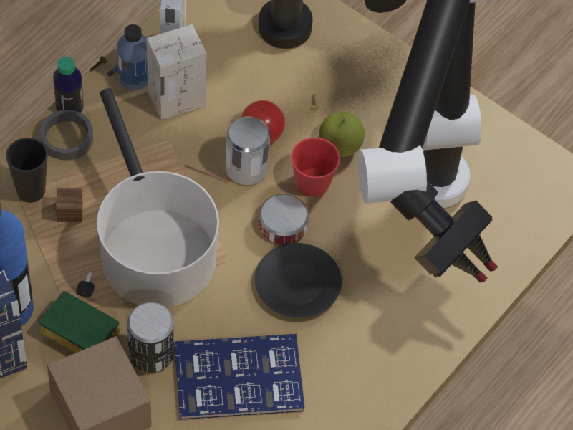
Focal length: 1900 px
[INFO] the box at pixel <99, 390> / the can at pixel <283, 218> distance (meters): 0.47
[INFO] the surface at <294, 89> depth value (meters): 3.42
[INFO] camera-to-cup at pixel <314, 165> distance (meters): 3.32
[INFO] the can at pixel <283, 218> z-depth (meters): 3.23
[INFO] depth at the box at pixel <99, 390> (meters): 2.98
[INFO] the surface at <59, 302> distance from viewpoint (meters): 3.12
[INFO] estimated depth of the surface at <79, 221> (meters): 3.24
